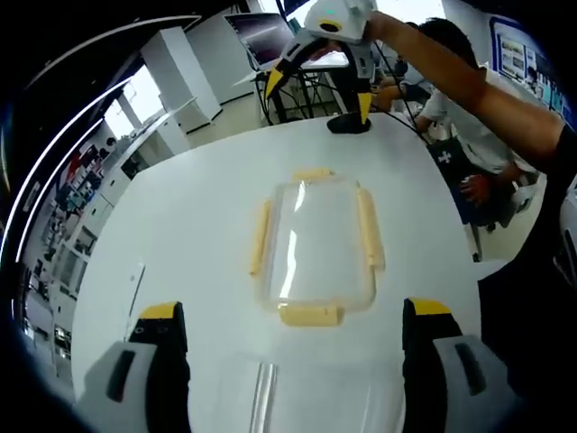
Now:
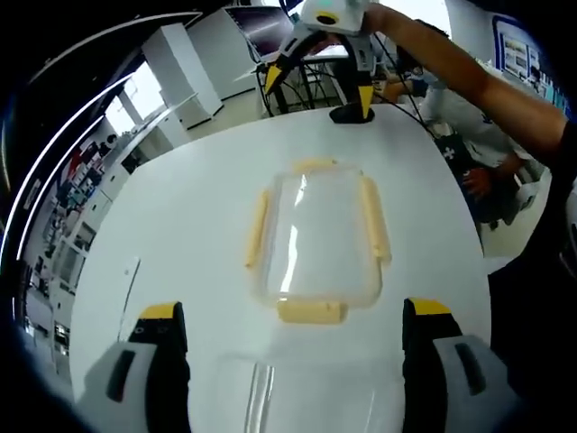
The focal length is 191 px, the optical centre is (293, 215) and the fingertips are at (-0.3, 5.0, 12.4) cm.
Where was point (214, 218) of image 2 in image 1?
[217, 227]
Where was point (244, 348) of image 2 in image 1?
[246, 350]
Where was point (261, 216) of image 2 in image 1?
[263, 227]
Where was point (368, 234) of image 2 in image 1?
[363, 243]
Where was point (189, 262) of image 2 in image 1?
[193, 268]
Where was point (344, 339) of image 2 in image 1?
[343, 341]
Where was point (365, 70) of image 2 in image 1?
[365, 78]
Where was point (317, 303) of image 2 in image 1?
[316, 307]
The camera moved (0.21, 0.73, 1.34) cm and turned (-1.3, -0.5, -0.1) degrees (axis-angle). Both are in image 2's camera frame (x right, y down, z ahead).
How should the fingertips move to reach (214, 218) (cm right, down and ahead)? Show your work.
Match in image 1: (217, 227)
Lens distortion: small
Without the rotation = (217, 227) rotated by (1.3, 0.5, 0.1) degrees = (219, 222)
Parallax in x = 219 - 214 = 5 px, too small to triangulate
Depth by eye ≈ 29.6 cm
Right of the camera ≈ -13.1 cm
Down from the camera ≈ 0.5 cm
From the fingertips = (right, down, depth) - fingertips = (-13.1, 0.5, 29.6) - (-0.3, 5.0, 12.4) = (-12.8, -4.5, 17.2) cm
Between the fingers? no
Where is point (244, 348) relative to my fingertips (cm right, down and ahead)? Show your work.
Match in image 1: (246, 350)
Lens distortion: too large to triangulate
Depth by eye ≈ 16.4 cm
Right of the camera ≈ -5.2 cm
Down from the camera ≈ 14.4 cm
From the fingertips = (right, down, depth) - fingertips = (-5.2, 14.4, 16.4) - (-0.3, 5.0, 12.4) = (-4.9, 9.4, 4.0) cm
Between the fingers? no
